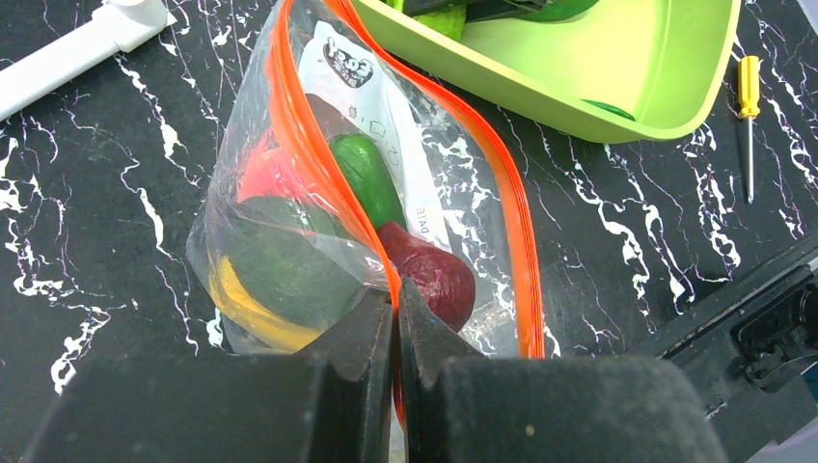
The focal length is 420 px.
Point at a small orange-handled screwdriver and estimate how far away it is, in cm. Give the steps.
Location: (748, 67)
Opposite edges: (749, 56), (749, 203)
Size in the image = 203 - 56 = 147 px
True size ~ 16.3 cm
Distance = focal length * true size / size in the image = 420 * 16.3 / 147 = 46.6 cm
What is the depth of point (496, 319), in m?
0.370
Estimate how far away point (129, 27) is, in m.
0.319
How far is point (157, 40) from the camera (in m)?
0.349
